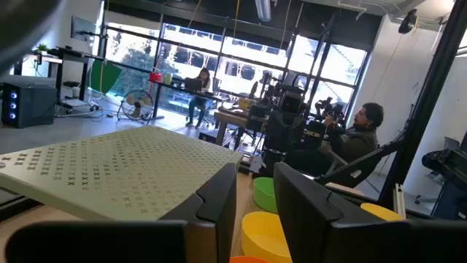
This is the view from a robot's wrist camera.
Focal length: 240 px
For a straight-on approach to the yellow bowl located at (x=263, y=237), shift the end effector 0.041 m right and 0.270 m down.
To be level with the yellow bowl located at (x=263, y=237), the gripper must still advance 0.244 m.
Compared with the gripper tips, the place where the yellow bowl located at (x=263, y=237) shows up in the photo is lower.
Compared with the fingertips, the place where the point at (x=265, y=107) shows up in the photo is higher.
